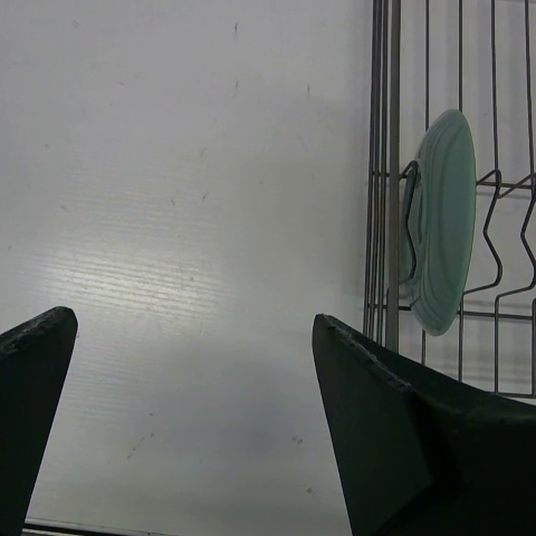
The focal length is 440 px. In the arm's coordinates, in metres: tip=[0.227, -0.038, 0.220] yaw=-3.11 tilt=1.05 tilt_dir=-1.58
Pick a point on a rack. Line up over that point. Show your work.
Rack: pixel (385, 166)
Spot straight below the gripper: (184, 334)
Error right in the picture ≈ 0.169 m
Error up in the picture ≈ 0.143 m
Picture right, in the arm's axes = (cos(yaw), sin(yaw)) = (cos(-3.11), sin(-3.11)) = (-1.000, -0.032)
Picture up, in the arm's axes = (-sin(yaw), cos(yaw)) = (0.032, -1.000)
Move = error right · picture right + error up · picture up = 0.169 · (-1.000, -0.032) + 0.143 · (0.032, -1.000) = (-0.164, -0.148) m
Goal = tip + move = (0.227, -0.038) + (-0.164, -0.148) = (0.063, -0.186) m
Length of the move = √((-0.164)² + (-0.148)²) = 0.221 m
Lined up to begin with (within 0.02 m)? 0.221 ≥ 0.02, so no
